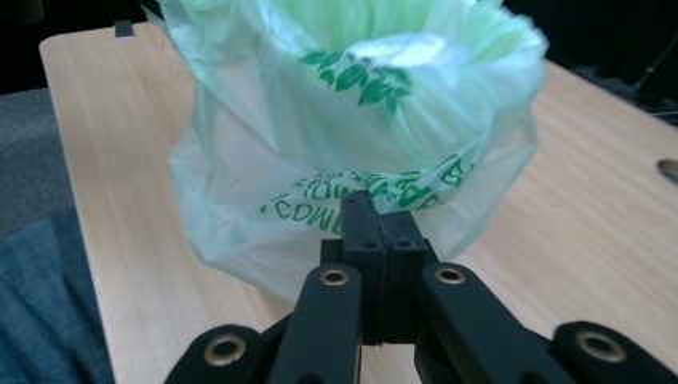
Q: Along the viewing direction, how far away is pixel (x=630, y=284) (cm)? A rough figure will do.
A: 26 cm
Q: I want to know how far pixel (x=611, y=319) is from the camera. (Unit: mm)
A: 243 mm
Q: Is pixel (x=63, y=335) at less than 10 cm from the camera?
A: no
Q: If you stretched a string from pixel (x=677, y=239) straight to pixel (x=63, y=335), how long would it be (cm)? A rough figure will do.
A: 51 cm
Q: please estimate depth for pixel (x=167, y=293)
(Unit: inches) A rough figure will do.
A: 9 in
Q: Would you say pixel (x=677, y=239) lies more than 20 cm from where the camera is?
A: yes
